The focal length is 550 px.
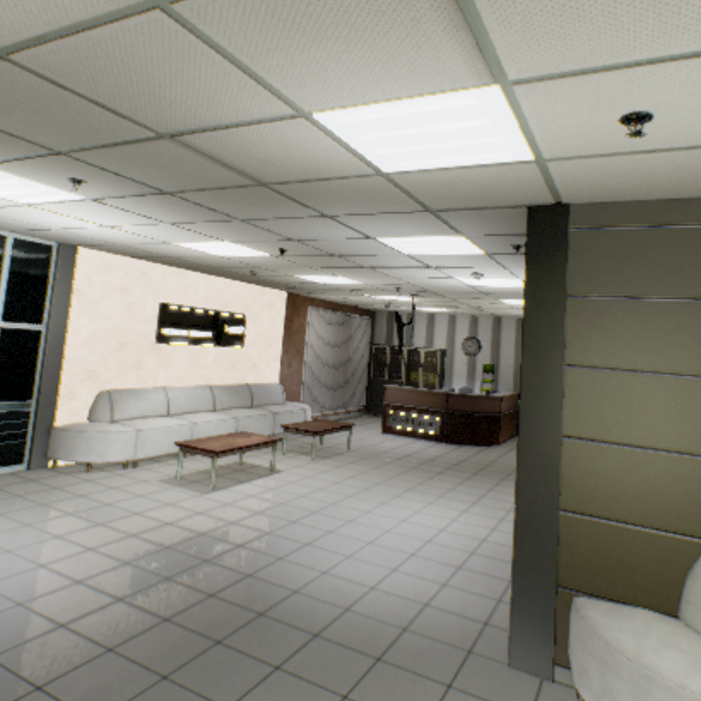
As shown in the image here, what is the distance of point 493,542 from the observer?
669 centimetres

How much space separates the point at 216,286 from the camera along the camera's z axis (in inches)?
433

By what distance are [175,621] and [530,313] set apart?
11.4 ft

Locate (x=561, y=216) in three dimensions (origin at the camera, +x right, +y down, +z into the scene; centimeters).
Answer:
(155, -101, 399)

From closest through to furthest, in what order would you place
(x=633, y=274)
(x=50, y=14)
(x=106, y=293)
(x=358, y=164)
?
(x=50, y=14), (x=358, y=164), (x=633, y=274), (x=106, y=293)

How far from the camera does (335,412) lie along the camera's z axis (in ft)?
52.7

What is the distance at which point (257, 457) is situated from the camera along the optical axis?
1007 cm

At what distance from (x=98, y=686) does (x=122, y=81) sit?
11.3ft

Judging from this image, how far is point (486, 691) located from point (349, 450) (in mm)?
7688

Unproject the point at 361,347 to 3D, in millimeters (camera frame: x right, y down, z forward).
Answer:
(304, -182, 16928)

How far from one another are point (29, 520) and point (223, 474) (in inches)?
119

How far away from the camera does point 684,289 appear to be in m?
3.68

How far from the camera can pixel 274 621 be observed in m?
4.44

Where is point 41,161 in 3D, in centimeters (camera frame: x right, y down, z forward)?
(-228, -140, 382)

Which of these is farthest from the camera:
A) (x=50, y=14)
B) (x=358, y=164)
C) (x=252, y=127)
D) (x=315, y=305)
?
(x=315, y=305)

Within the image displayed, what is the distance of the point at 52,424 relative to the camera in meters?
8.12

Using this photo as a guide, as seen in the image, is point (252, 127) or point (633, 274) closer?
point (252, 127)

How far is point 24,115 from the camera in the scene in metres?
2.95

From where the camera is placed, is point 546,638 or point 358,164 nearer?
point 358,164

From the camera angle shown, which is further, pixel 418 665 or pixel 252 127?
pixel 418 665

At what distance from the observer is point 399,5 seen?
1736 millimetres

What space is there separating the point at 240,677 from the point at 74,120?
3.56 m

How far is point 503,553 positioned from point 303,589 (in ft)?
8.17
